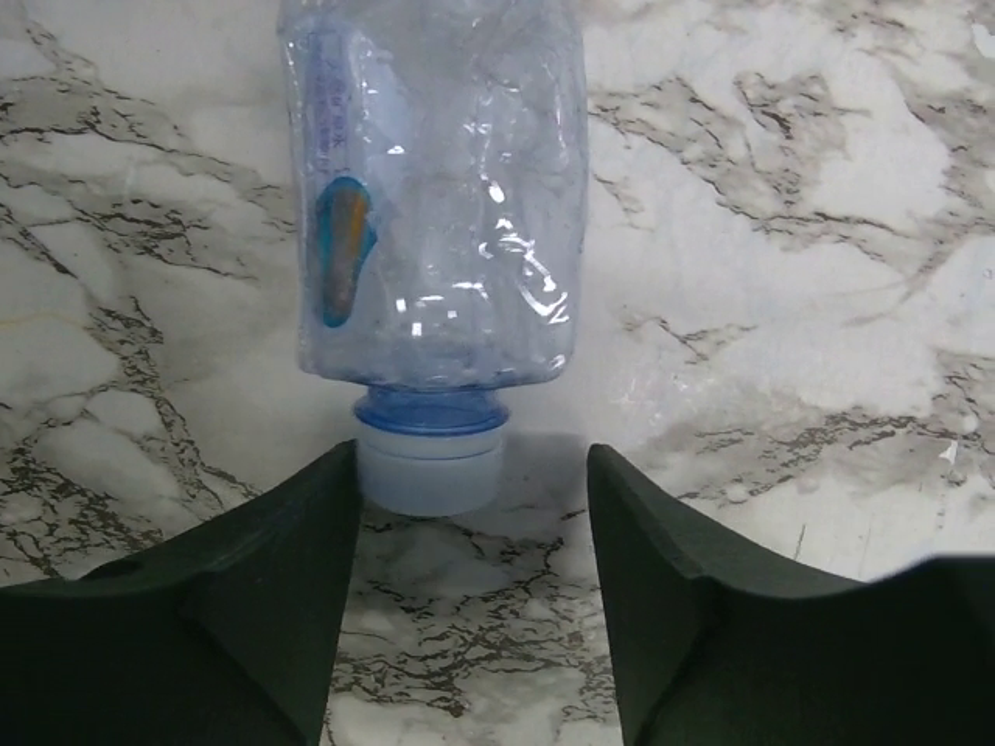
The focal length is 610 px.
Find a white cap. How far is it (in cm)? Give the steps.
Position in the image: (415, 474)
Opposite edges: (359, 469), (499, 472)
Size in the image = √((499 − 359)² + (472 − 469)²) = 140 px
True size ≈ 2.9 cm
Depth = focal length × true size / size in the image = 610 × 2.9 / 140 = 12.6 cm
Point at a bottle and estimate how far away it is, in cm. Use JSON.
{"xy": [440, 109], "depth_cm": 12.0}
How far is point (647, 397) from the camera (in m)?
0.157
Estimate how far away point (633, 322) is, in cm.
15.6
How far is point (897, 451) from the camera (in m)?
0.162
